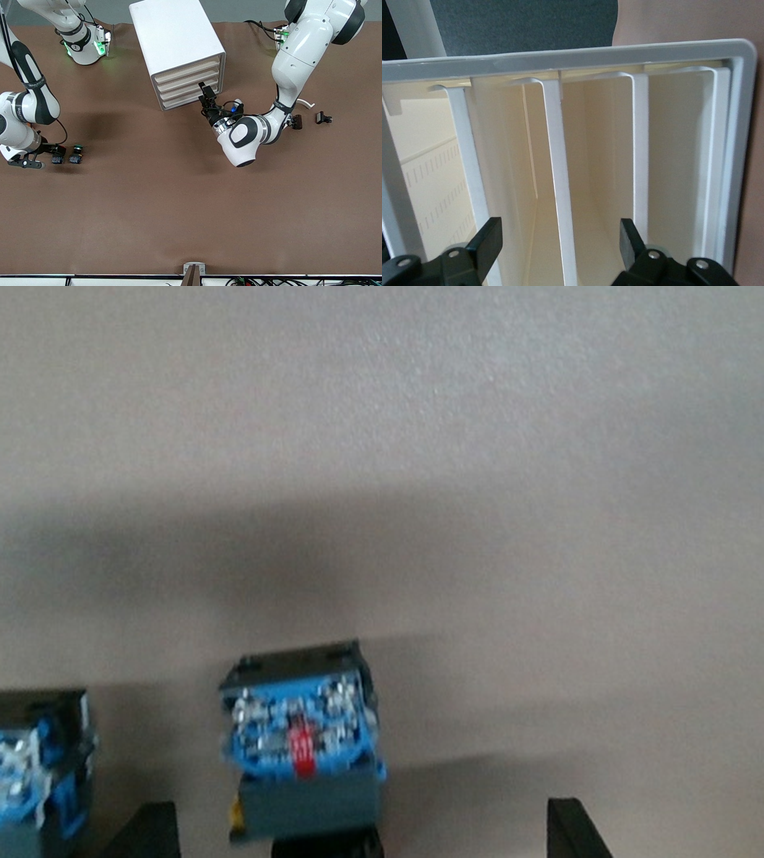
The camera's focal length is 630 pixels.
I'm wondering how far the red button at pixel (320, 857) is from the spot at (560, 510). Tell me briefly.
~10.9 cm
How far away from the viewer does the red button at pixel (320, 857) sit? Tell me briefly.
Depth: 15.4 cm.
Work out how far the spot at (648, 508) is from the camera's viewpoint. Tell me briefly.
The spot at (648, 508) sits about 16.8 cm away.
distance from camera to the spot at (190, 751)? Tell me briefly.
It's about 17.7 cm away.
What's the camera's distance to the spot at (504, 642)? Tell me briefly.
17.3 cm from the camera.
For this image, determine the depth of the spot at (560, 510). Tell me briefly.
It's about 16.7 cm away.
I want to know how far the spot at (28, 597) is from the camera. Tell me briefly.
Maybe 16.8 cm.
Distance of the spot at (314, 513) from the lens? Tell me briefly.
Approximately 16.6 cm.
